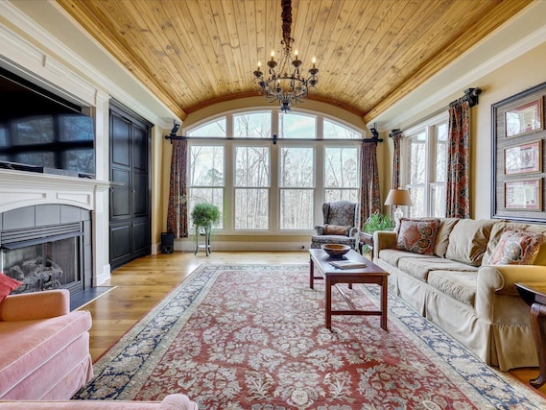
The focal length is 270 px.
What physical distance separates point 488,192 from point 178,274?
13.8ft

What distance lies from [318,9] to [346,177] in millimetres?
3565

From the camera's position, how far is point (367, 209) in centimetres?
571

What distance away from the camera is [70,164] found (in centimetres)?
296

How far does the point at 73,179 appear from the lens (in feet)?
9.43

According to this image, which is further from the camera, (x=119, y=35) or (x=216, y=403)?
(x=119, y=35)

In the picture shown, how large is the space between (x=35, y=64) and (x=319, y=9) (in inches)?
116

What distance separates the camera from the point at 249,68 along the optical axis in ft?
14.7

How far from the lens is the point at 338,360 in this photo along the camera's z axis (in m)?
1.85

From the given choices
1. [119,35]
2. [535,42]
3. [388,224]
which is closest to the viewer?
[535,42]

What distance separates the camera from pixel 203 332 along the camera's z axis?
2223mm

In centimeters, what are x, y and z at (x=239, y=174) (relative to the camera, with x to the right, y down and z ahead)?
(-75, -68, 590)

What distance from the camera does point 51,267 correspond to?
288 cm

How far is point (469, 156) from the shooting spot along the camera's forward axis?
344cm

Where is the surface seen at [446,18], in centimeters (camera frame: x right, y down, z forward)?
(187, -200, 287)

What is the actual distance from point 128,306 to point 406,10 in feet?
14.1

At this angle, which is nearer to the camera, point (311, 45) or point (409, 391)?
point (409, 391)

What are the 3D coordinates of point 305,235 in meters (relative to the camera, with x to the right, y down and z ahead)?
(0.72, 0.68, 5.86)

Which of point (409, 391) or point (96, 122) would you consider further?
point (96, 122)

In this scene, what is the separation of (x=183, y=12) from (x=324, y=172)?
12.9 ft

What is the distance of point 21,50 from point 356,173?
5491 mm

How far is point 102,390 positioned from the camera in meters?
1.53

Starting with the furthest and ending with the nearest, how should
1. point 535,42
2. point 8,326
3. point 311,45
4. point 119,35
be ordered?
point 311,45
point 119,35
point 535,42
point 8,326
